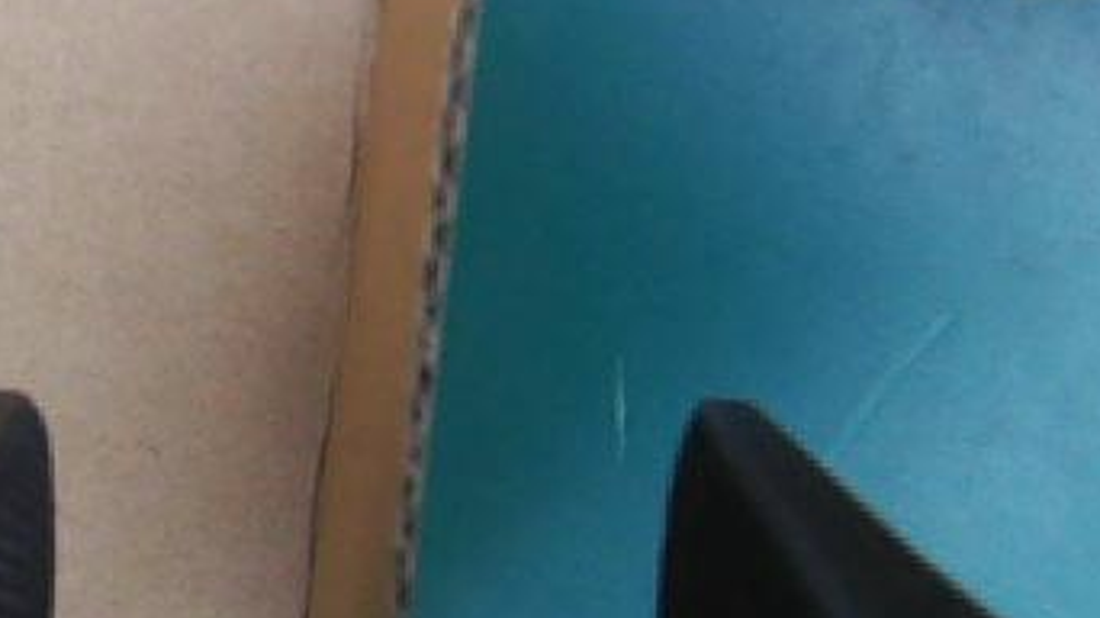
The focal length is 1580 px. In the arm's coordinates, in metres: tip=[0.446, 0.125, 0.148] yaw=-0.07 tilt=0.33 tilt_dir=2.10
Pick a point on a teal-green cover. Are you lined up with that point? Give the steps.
Teal-green cover: at (1021, 230)
Where the gripper would land: (451, 328)
Offset right in the picture ≈ 0.060 m
Offset up in the picture ≈ 0.015 m
Picture right, in the arm's axes = (cos(yaw), sin(yaw)) = (cos(-0.07), sin(-0.07)) = (0.998, -0.070)
Picture up, in the arm's axes = (-sin(yaw), cos(yaw)) = (0.070, 0.998)
Move = offset right · picture right + offset up · picture up = 0.060 · (0.998, -0.070) + 0.015 · (0.070, 0.998) = (0.061, 0.011) m
Goal = tip + move = (0.446, 0.125) + (0.061, 0.011) = (0.507, 0.136) m
Length of the move = √(0.061² + 0.011²) = 0.062 m
Lined up (within 0.02 m)? 0.062 ≥ 0.02, so no
